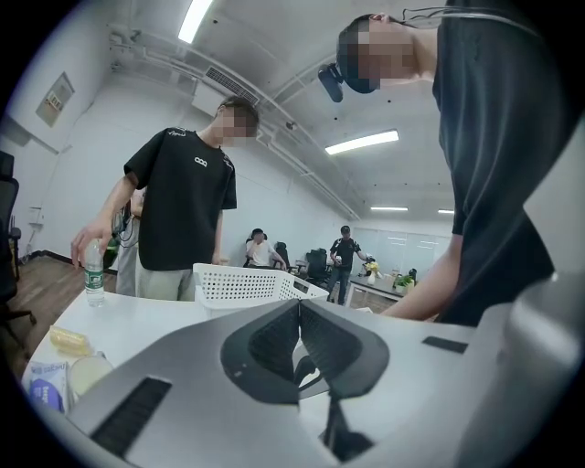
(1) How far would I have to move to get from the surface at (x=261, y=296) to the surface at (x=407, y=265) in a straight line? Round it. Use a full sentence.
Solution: The estimated distance from the surface at (x=407, y=265) to the surface at (x=261, y=296) is 5.5 metres.
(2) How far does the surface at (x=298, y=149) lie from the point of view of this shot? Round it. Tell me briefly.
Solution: The depth of the surface at (x=298, y=149) is 3.1 metres.
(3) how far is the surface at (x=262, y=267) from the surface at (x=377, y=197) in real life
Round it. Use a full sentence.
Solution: A string stretched from the surface at (x=377, y=197) to the surface at (x=262, y=267) would measure 5.3 metres.
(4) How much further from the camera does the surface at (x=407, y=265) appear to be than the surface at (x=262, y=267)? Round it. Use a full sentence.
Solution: How much farther the surface at (x=407, y=265) is than the surface at (x=262, y=267) from the camera: 1.8 metres.
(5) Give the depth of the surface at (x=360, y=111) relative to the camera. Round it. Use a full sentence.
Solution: The surface at (x=360, y=111) lies at roughly 1.9 metres from the camera.
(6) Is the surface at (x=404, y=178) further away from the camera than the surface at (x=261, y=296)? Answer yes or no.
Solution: Yes.
